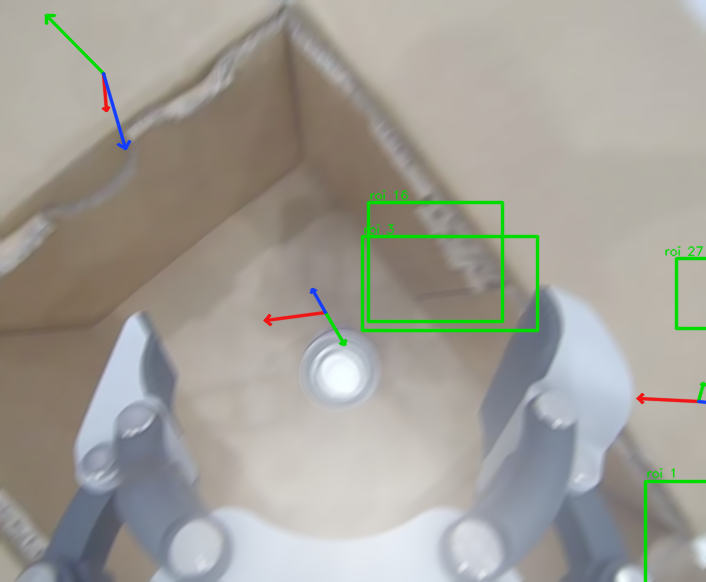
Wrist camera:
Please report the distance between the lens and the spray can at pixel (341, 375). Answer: Roughly 20.1 centimeters from the viewpoint.
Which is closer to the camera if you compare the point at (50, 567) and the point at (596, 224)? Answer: The point at (50, 567) is closest.
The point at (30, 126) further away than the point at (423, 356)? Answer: no
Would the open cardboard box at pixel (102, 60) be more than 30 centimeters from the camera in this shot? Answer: no
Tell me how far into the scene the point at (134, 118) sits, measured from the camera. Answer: 15.3 centimeters or so.
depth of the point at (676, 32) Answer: Approximately 13.9 centimeters.
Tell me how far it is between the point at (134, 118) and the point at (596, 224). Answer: The distance is about 19.6 centimeters.
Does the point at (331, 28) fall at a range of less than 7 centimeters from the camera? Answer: no
